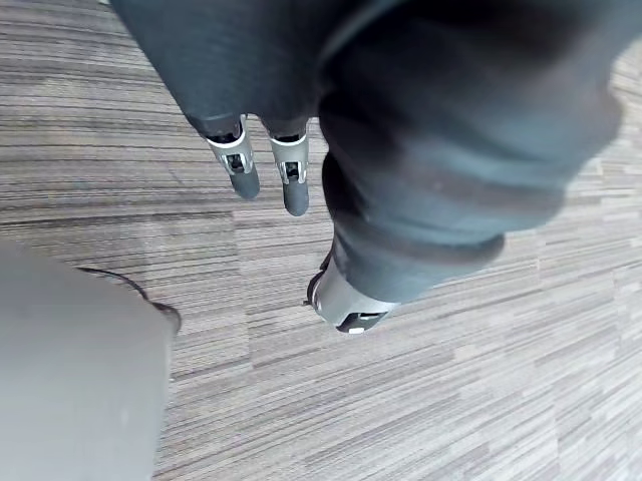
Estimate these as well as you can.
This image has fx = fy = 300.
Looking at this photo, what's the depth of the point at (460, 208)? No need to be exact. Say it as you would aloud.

seven centimetres

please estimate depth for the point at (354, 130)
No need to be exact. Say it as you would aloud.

seven centimetres

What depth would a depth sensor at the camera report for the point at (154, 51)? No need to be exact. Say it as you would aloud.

seven centimetres

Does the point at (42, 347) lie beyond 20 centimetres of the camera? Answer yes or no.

no

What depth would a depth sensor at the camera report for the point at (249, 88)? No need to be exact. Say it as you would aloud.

eight centimetres

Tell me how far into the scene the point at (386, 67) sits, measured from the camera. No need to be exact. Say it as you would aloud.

six centimetres

